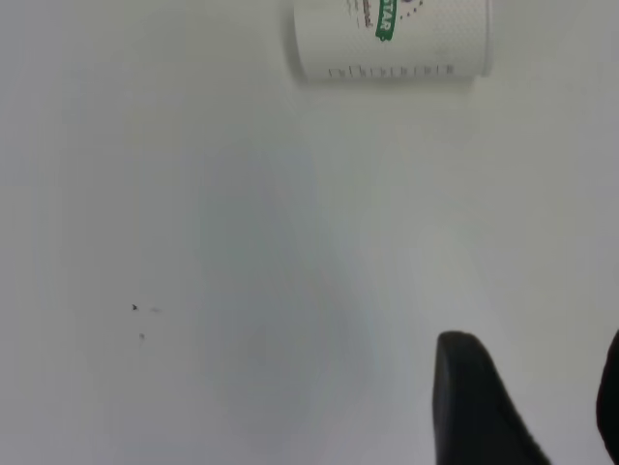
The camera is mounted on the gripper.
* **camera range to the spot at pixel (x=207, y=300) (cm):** 43.1
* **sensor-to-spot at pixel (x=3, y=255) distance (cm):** 43.9
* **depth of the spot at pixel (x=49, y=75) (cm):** 45.7
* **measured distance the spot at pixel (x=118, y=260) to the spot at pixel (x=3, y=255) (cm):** 8.4
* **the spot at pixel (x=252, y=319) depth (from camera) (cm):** 42.9
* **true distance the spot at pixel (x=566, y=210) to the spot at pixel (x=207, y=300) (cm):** 26.9
